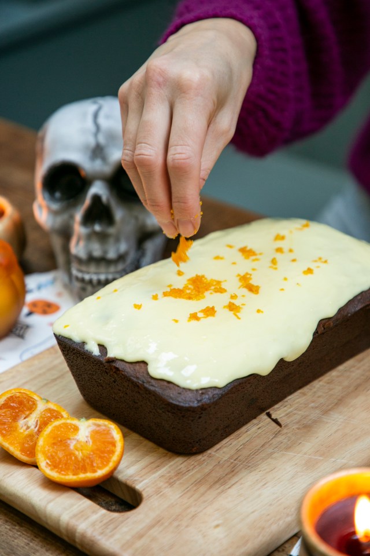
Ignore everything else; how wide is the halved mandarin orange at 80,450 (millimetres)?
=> 57
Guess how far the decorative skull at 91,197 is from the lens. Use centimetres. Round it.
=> 86
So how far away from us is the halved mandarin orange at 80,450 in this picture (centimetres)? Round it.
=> 66
